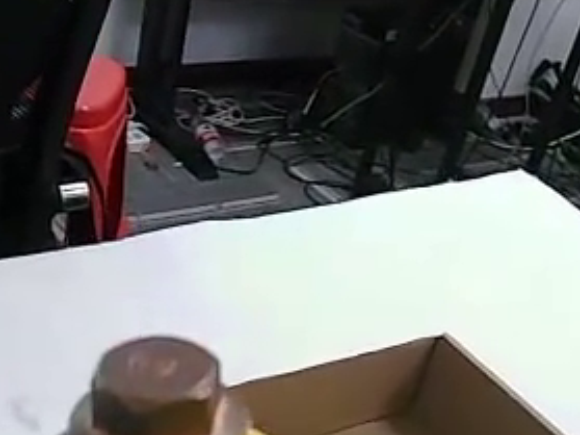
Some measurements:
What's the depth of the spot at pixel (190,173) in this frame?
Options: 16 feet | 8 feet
8 feet
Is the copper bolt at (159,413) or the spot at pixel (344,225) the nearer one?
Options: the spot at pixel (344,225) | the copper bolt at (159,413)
the copper bolt at (159,413)
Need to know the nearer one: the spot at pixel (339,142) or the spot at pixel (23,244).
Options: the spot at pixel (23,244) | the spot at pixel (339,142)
the spot at pixel (23,244)
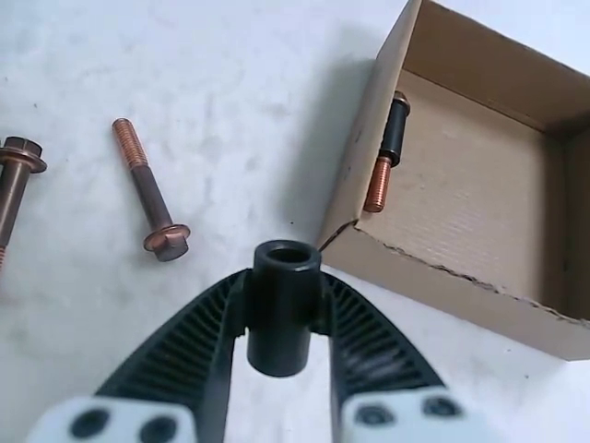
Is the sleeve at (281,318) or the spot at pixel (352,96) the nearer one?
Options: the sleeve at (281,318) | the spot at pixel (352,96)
the sleeve at (281,318)
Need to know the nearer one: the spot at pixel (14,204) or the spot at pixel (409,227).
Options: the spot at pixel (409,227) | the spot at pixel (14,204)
the spot at pixel (14,204)
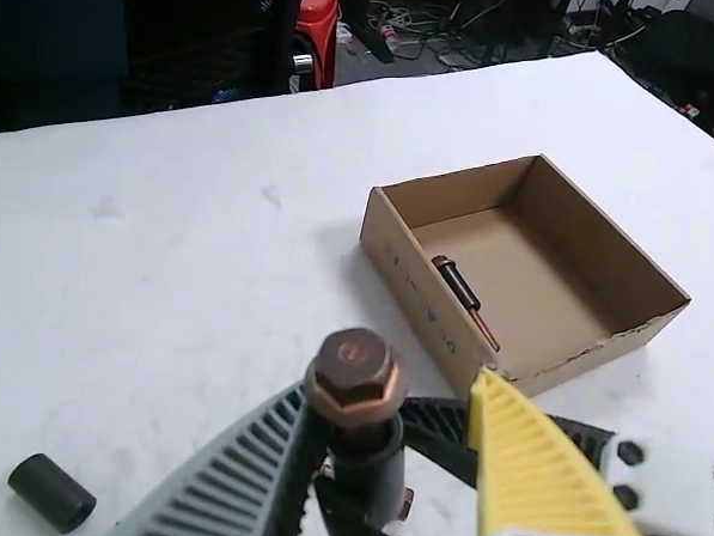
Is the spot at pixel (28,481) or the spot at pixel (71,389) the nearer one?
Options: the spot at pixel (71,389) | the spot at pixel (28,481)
the spot at pixel (28,481)
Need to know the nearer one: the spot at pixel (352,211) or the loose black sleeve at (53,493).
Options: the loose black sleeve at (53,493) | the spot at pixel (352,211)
the loose black sleeve at (53,493)
